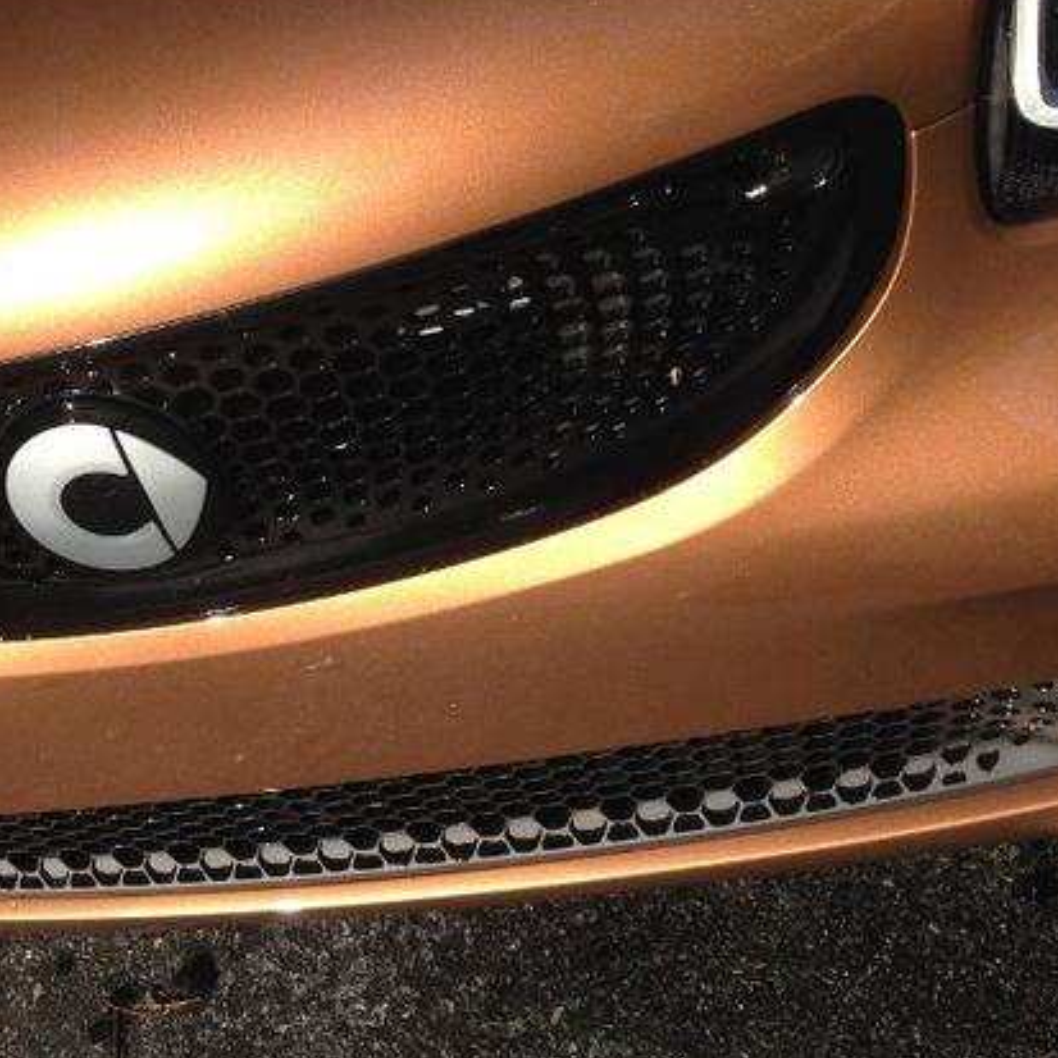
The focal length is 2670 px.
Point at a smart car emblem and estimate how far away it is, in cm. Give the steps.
Position in the image: (106, 490)
Endpoints: (8, 467), (206, 511)
Span in the image = sqrt((206 - 8)^2 + (511 - 467)^2) = 203 px
Actual span: about 13.0 cm
Depth = focal length * actual span / span in the image = 2670 * 13.0 / 203 = 171.0 cm
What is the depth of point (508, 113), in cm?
158.0
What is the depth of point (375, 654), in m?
1.756
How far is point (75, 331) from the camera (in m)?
1.647
